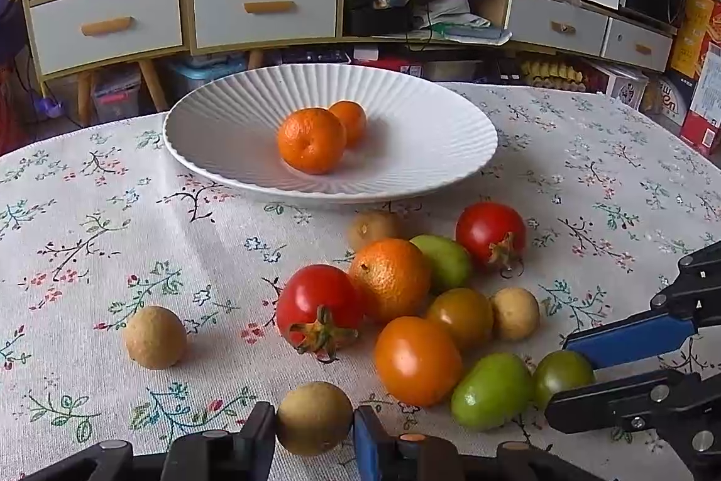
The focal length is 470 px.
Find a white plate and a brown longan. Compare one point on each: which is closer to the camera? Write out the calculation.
White plate: at (214, 141), depth ≈ 27.3 cm
Brown longan: at (315, 418), depth ≈ 14.2 cm
Compare the depths: 14.2 < 27.3
Closer to the camera: brown longan
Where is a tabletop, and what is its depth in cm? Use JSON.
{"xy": [44, 279], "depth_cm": 22.6}
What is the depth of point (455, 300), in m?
0.189
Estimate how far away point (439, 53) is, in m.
1.174
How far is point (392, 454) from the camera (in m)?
0.105
